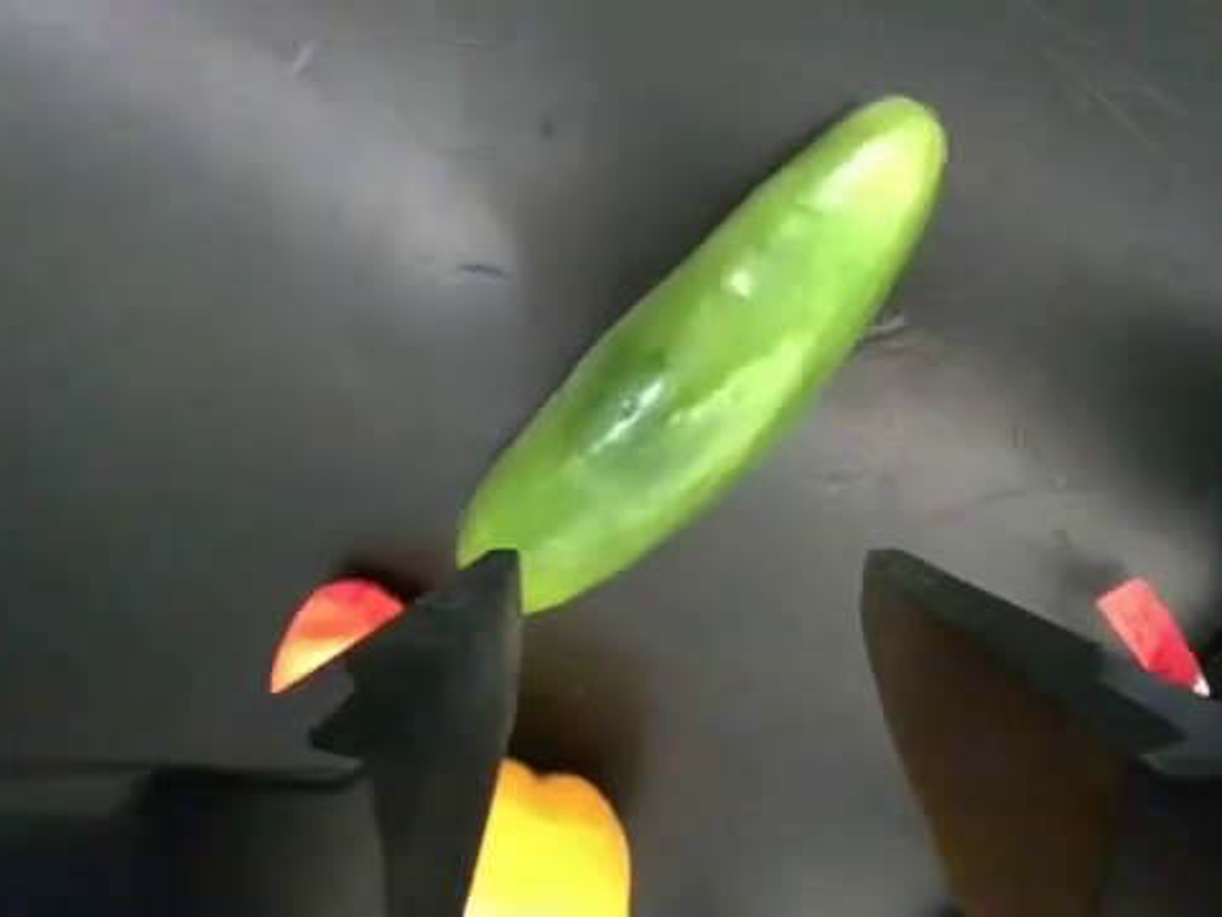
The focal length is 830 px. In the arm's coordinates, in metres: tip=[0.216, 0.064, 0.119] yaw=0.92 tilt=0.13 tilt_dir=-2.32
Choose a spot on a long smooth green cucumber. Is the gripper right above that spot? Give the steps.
Long smooth green cucumber: pixel (703, 352)
Where the gripper would land: (730, 406)
Error right in the picture ≈ -0.006 m
Error up in the picture ≈ 0.012 m
Picture right, in the arm's axes = (cos(yaw), sin(yaw)) = (cos(0.92), sin(0.92)) = (0.606, 0.796)
Picture up, in the arm's axes = (-sin(yaw), cos(yaw)) = (-0.796, 0.606)
Move = error right × picture right + error up × picture up = -0.006 × (0.606, 0.796) + 0.012 × (-0.796, 0.606) = (-0.013, 0.002) m
Goal = tip + move = (0.216, 0.064) + (-0.013, 0.002) = (0.203, 0.066) m
Length of the move = √((-0.013)² + 0.002²) = 0.013 m
Lined up (within 0.02 m)? 0.013 < 0.02, so yes
